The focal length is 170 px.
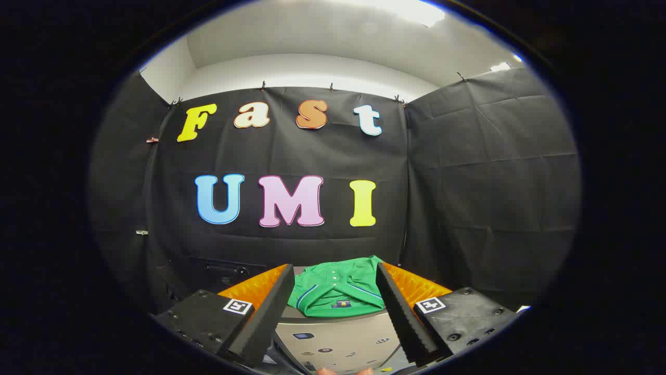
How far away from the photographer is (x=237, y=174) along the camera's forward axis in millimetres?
819

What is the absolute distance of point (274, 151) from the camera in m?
0.89

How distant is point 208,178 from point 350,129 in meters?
0.94

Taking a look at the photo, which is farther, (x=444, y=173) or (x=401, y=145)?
(x=401, y=145)

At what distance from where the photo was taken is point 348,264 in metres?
0.47

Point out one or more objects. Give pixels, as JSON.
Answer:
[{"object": "washing machine", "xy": [338, 333]}]

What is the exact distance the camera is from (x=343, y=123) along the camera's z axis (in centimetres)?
102.3

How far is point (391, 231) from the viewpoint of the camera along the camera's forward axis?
3.241 ft

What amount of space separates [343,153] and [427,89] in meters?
1.87

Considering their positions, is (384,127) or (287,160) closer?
(287,160)

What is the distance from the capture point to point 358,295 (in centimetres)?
28.2

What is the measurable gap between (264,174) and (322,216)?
41.4 centimetres

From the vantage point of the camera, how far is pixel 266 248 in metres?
0.81

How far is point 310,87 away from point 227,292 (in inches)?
53.70

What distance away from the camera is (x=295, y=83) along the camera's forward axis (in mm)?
1043

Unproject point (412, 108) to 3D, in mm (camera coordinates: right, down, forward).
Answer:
(548, -726, 1018)

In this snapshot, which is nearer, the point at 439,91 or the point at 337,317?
the point at 337,317

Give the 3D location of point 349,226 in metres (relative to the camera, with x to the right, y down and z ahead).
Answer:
(0.067, 0.201, 0.928)
